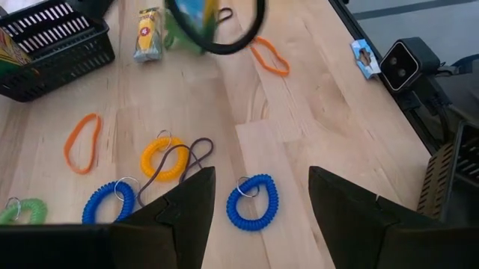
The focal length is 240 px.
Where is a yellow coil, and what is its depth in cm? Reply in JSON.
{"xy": [159, 145], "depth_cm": 27.2}
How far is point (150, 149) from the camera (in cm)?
26.8
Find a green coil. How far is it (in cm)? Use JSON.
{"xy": [32, 205], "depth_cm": 24.6}
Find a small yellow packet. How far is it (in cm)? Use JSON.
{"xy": [148, 51], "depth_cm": 31.7}
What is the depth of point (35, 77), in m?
0.289
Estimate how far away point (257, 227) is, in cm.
22.3
